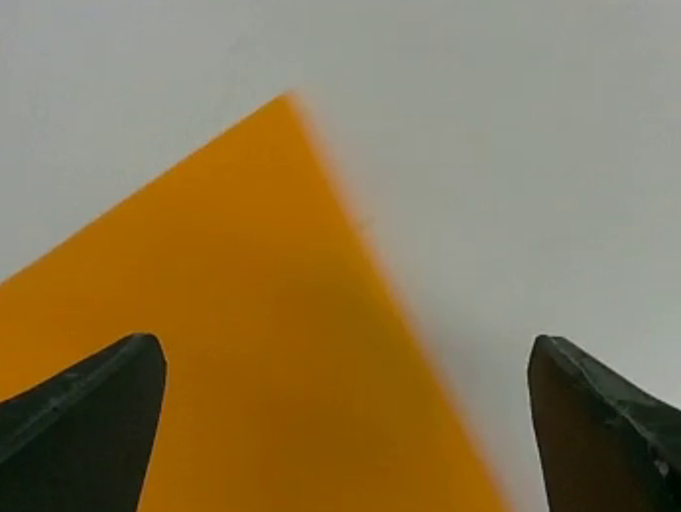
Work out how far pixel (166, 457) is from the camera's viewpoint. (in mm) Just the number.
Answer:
363
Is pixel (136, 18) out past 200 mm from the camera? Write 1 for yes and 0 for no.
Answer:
1
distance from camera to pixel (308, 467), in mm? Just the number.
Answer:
335
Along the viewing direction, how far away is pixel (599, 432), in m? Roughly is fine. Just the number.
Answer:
0.10
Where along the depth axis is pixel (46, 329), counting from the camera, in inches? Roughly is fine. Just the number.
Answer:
16
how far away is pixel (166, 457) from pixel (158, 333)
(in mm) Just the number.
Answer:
60
